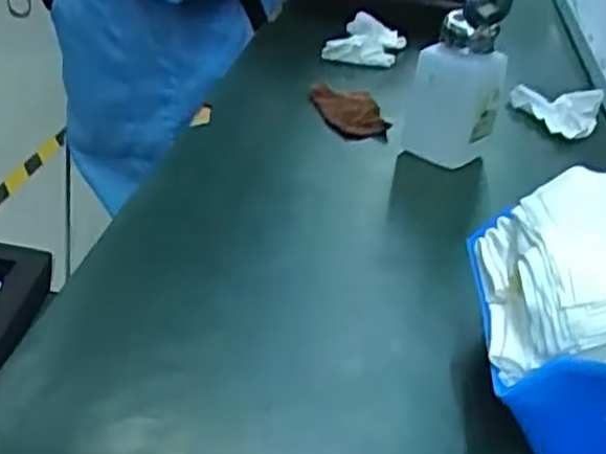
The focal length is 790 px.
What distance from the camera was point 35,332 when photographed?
0.388 metres

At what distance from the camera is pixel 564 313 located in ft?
1.019

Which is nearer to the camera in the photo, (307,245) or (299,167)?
(307,245)

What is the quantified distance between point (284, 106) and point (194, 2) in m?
0.356

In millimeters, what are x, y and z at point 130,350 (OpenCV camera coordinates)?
(-84, 60, 380)

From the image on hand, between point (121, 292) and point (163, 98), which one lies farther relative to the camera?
point (163, 98)

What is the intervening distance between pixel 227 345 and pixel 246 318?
0.021 meters

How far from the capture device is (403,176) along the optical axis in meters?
0.569

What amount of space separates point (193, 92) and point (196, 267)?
24.02 inches

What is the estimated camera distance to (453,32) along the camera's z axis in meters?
0.548

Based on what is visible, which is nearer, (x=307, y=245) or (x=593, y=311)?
(x=593, y=311)

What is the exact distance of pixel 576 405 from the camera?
31.6 cm

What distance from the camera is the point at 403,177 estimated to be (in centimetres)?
56.9

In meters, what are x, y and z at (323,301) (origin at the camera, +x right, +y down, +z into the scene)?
(0.012, 0.042, 0.438)

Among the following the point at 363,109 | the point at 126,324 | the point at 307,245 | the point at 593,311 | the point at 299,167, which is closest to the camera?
the point at 593,311

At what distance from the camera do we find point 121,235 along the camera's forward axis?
45.0 cm

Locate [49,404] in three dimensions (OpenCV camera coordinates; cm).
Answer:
(-11.4, 8.0, 35.4)

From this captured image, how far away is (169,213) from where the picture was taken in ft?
1.520

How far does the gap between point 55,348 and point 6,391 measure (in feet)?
0.110

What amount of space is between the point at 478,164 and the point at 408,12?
0.406 metres

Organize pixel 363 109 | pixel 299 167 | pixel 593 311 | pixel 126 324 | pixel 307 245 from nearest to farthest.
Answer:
pixel 593 311
pixel 126 324
pixel 307 245
pixel 299 167
pixel 363 109

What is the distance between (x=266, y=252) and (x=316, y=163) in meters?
0.139

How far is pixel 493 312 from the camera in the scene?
1.175 feet
